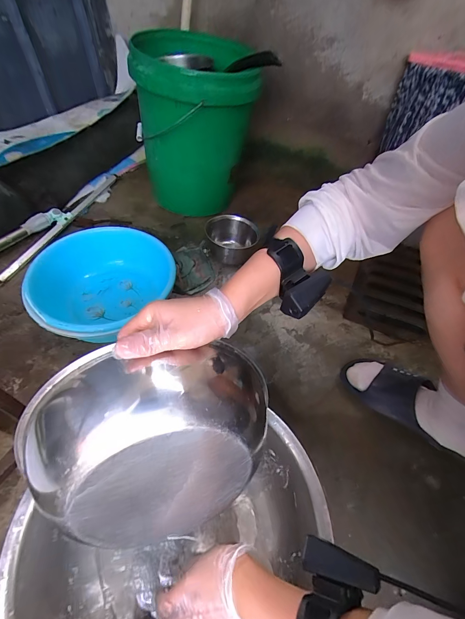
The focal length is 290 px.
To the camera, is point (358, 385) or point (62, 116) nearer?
point (358, 385)

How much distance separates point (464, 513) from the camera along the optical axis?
1.598 ft

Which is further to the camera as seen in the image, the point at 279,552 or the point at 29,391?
the point at 29,391

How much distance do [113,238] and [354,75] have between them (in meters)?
0.81

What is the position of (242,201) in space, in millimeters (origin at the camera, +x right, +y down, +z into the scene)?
(34, -382, 1044)

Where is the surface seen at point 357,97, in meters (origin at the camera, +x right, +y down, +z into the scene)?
(0.369, -0.627, 0.871)

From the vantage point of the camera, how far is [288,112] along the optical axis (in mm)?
1024

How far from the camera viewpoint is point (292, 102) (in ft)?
3.31

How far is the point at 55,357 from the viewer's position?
61.4 cm

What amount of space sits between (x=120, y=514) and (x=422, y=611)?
0.29 metres

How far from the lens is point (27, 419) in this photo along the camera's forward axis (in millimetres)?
310

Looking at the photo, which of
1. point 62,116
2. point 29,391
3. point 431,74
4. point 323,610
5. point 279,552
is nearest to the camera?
point 323,610

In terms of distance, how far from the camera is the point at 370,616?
0.25 meters

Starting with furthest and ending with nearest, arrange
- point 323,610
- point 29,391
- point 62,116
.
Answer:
point 62,116 → point 29,391 → point 323,610

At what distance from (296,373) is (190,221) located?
1.855 feet

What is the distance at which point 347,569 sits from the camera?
28.8 cm

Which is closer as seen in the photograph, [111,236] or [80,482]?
[80,482]

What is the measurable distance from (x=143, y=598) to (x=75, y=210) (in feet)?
2.89

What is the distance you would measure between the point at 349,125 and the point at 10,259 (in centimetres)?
105.1

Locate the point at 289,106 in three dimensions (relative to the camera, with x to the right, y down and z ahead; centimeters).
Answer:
(19.8, -70.6, 102.1)

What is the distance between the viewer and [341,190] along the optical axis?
35.9 cm

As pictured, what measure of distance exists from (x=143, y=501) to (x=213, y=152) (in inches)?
32.33

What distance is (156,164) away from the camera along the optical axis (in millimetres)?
833
